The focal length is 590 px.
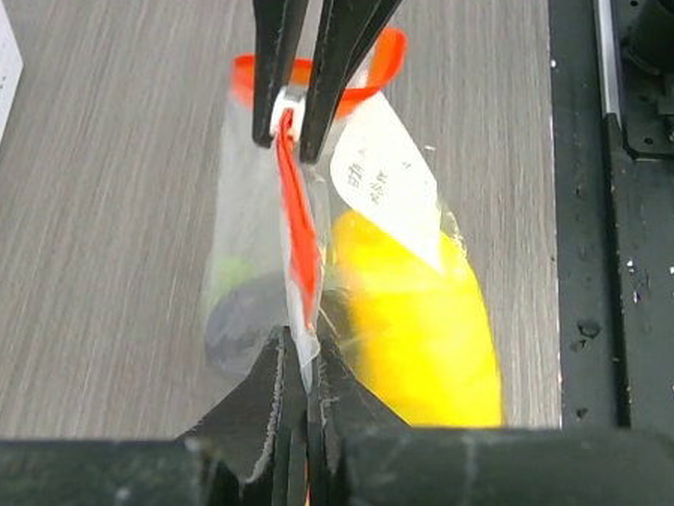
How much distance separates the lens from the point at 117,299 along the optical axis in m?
0.444

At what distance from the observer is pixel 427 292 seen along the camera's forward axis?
222 millimetres

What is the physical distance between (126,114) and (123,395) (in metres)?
0.249

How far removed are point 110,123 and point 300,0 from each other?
0.398 metres

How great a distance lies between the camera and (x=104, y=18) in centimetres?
56.8

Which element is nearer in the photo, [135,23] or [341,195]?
[341,195]

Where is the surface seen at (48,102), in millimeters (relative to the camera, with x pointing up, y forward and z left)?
(137, 530, 263)

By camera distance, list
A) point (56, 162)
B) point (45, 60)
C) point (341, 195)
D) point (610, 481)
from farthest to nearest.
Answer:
point (45, 60)
point (56, 162)
point (341, 195)
point (610, 481)

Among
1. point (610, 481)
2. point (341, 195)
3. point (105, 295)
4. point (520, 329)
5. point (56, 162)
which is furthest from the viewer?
point (56, 162)

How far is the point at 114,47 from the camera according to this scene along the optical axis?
1.812ft

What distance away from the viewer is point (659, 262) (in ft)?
1.387

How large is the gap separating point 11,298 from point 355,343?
0.349 m

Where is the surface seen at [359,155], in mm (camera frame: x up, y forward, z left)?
(36, 220, -8)

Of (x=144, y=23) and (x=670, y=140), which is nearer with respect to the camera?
(x=670, y=140)

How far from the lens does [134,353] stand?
1.394 feet

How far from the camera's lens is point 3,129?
51.2 centimetres

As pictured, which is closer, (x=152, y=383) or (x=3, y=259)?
(x=152, y=383)

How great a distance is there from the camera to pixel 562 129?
0.492 meters

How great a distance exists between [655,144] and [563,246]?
0.339 feet

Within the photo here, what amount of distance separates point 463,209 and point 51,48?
0.416m

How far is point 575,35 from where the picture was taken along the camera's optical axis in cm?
52.6

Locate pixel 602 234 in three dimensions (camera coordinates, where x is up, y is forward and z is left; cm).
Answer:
(1.3, 45.1, -20.1)
